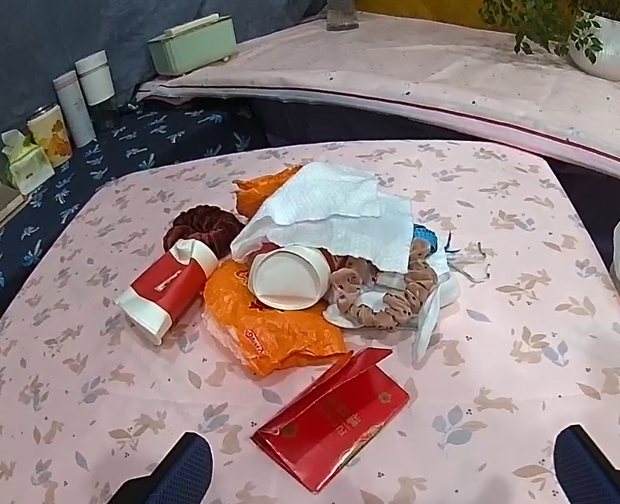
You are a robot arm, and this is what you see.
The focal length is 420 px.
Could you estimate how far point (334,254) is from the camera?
28.9 centimeters
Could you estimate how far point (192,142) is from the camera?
81.3 centimeters
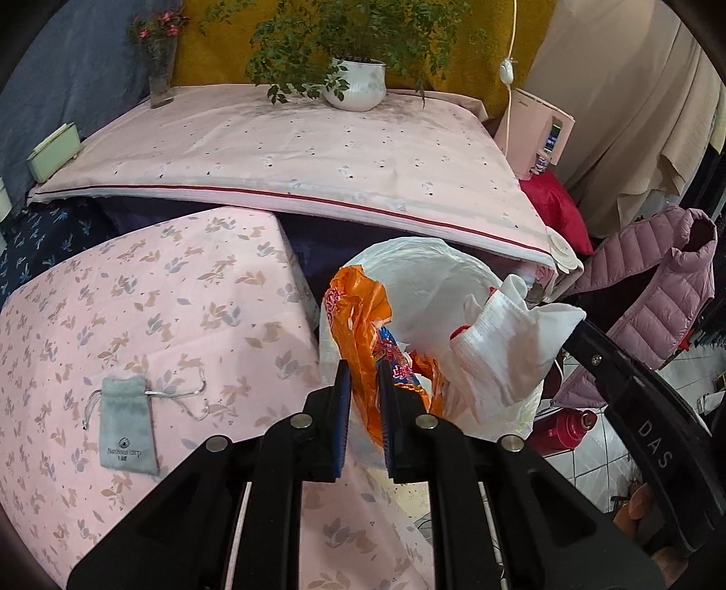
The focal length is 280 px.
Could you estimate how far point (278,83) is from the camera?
47.8 centimeters
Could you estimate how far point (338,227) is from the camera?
40.2 centimeters
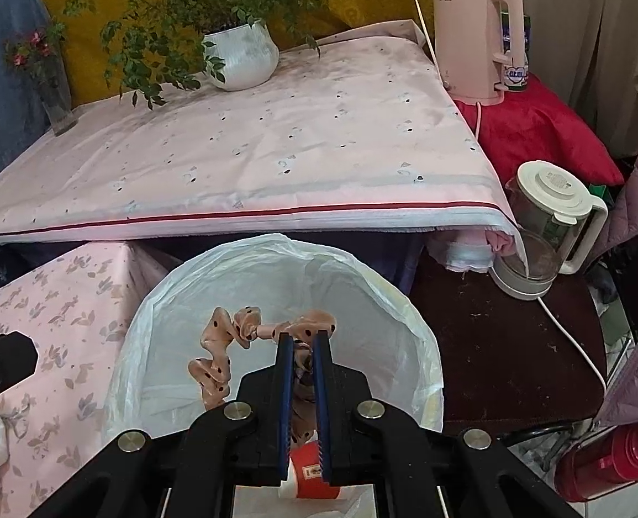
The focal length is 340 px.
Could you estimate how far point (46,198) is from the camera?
45.6 centimeters
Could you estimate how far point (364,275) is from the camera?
26.6 centimeters
